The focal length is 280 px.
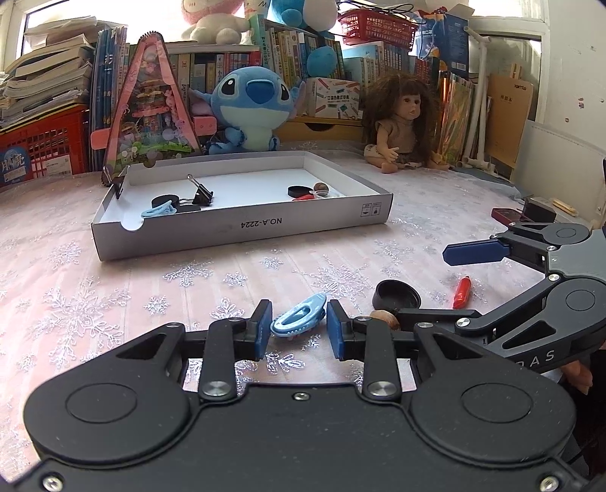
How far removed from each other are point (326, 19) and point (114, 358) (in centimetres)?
79.4

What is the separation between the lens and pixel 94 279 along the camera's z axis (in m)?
0.181

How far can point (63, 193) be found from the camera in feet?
1.096

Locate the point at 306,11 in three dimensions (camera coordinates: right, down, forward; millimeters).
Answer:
(13, -542, 514)

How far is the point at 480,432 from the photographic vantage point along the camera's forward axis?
39mm

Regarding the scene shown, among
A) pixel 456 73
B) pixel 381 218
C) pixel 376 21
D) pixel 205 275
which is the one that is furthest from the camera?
pixel 456 73

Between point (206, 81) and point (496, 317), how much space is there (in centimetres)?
62.7

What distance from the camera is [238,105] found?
429 mm

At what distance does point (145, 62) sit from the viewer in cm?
32.9

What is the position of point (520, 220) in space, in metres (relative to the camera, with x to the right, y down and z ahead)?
(0.372, -0.031, 0.376)

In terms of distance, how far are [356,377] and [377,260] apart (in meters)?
0.129

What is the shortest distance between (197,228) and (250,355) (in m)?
0.153

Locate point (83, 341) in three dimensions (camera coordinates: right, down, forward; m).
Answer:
(-0.135, 0.064, 0.128)

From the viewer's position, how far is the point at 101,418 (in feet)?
0.131

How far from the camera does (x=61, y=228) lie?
238mm

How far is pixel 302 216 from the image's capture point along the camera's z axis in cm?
26.5

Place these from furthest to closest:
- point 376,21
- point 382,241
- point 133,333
point 376,21, point 382,241, point 133,333

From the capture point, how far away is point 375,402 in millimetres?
56

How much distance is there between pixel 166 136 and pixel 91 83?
0.234 m

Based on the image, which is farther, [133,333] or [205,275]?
[205,275]

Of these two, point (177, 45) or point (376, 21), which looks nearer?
point (177, 45)

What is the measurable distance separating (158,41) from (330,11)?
480mm
